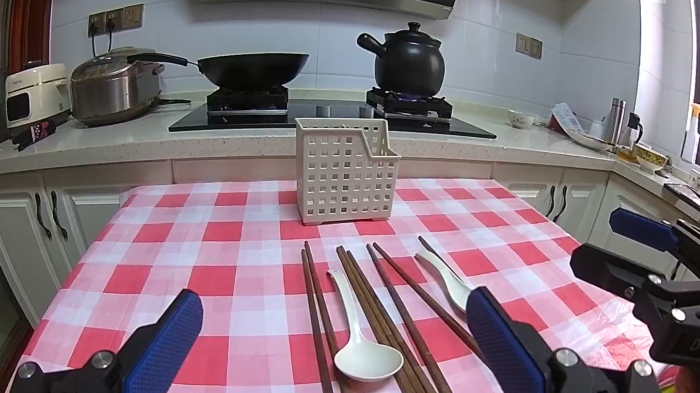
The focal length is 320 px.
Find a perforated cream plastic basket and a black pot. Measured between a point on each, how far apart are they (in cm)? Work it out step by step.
Perforated cream plastic basket: at (346, 162), depth ≈ 45.2 cm
Black pot: at (409, 64), depth ≈ 79.4 cm
Difference across the image ≈ 36.9 cm
Depth difference = 79.4 - 45.2 = 34.2 cm
Straight-line distance = √(difference across the image² + depth difference²) = √(36.9² + 34.2²) = 50.3 cm
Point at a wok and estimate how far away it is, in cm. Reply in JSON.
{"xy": [271, 69], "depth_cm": 72.5}
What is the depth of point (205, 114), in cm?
75.6
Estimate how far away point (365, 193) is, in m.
0.47
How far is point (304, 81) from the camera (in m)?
1.11
